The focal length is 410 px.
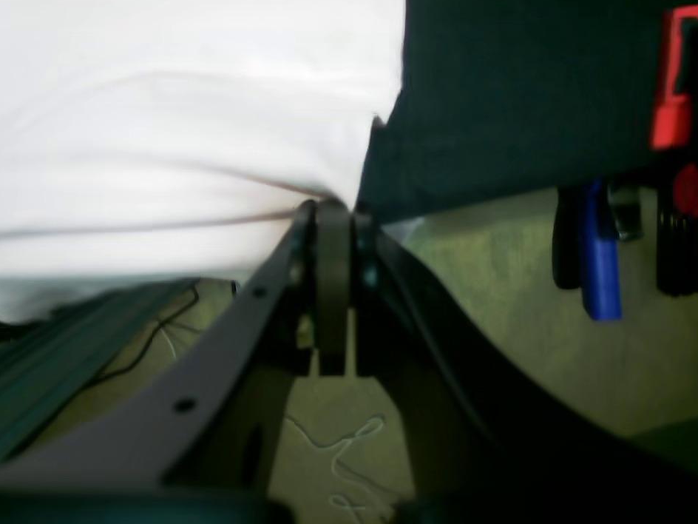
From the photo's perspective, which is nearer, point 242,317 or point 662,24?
point 242,317

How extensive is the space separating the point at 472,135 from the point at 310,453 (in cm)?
119.0

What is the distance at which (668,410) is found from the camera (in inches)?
41.63

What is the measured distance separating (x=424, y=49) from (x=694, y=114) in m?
0.118

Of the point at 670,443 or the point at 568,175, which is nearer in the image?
the point at 568,175

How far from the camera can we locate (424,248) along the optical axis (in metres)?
0.947

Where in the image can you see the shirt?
[112, 121]

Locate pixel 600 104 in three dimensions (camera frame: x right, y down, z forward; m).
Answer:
(0.113, -0.070, 0.182)

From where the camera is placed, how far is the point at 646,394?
104.5cm

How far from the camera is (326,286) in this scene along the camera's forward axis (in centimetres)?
9.1

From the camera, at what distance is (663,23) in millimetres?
170

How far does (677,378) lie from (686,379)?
0.024 metres

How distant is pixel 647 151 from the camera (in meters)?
0.188

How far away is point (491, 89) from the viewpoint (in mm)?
181

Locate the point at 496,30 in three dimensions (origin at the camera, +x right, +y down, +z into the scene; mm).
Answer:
(63, -99, 173)

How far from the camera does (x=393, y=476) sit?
1.199 meters

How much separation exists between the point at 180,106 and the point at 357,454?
1201 mm
